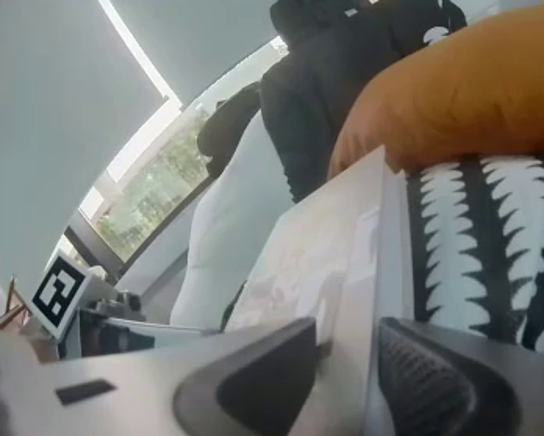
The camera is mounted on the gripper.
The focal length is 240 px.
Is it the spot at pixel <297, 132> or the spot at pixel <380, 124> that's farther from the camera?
the spot at pixel <297, 132>
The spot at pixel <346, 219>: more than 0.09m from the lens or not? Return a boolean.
true
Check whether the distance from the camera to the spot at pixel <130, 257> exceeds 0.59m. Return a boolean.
true
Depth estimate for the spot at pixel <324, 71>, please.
0.413m
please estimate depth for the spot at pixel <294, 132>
0.438m
